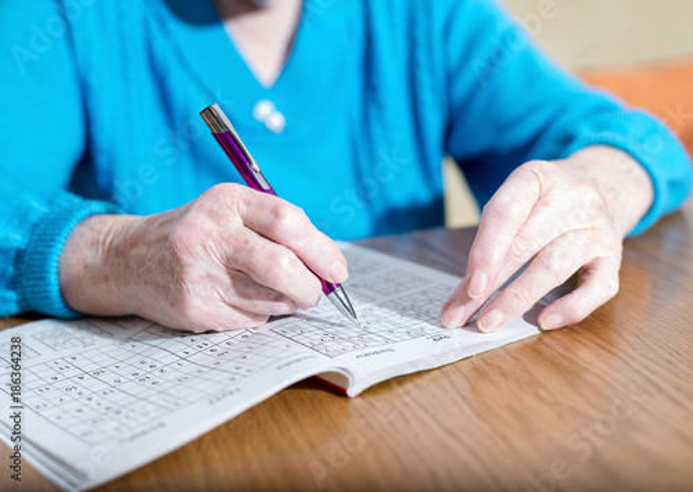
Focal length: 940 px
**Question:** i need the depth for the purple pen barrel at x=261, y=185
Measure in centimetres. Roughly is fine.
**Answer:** 47 centimetres

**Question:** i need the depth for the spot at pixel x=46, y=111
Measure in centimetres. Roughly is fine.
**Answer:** 63 centimetres

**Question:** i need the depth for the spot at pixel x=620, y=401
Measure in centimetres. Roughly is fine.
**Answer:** 40 centimetres

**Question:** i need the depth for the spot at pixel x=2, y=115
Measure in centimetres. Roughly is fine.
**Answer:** 60 centimetres

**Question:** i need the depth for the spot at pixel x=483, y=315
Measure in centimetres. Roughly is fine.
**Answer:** 45 centimetres

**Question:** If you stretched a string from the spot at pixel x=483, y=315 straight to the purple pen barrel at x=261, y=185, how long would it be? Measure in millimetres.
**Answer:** 127 millimetres

